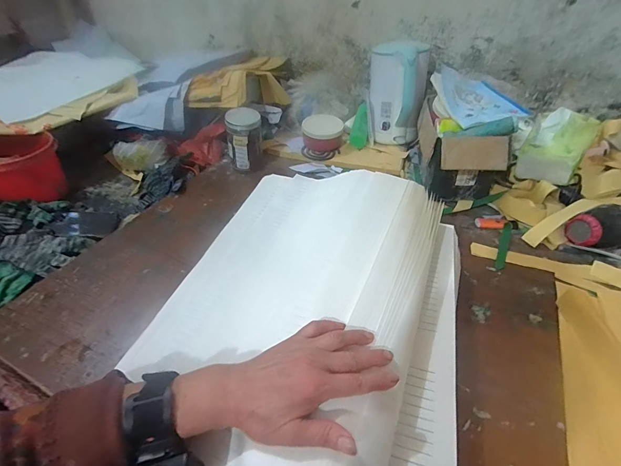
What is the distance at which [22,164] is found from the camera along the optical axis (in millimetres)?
691

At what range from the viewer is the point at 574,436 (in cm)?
40.4

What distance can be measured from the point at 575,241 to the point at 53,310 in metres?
0.932

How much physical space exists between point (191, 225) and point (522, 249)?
68.1 cm

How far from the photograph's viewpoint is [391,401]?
1.030 feet

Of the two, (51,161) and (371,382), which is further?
(51,161)

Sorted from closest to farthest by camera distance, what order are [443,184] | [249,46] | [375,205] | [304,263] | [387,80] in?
1. [304,263]
2. [375,205]
3. [443,184]
4. [387,80]
5. [249,46]

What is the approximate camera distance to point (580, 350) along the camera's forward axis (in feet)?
1.587

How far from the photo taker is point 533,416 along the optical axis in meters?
0.413

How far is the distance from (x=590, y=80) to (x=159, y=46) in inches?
60.83

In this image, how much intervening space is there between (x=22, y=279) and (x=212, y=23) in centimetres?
103.3

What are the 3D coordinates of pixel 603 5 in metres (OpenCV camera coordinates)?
(0.641, -0.498, 0.706)

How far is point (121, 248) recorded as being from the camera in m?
0.616

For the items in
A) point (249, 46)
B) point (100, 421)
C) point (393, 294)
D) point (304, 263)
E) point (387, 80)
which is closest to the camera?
point (100, 421)

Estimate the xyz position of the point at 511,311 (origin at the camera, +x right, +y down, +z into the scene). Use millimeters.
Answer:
(337, 131, 542)

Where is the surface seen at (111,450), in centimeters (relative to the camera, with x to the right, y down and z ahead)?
(-15.3, 16.7, 24.8)

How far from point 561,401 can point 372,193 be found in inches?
15.16

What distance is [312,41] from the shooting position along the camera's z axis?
103.1 centimetres

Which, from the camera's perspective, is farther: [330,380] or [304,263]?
[304,263]

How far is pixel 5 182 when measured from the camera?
0.703 m

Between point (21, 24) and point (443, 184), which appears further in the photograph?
point (21, 24)

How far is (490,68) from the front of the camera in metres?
0.861

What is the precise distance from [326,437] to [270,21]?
117.4 centimetres
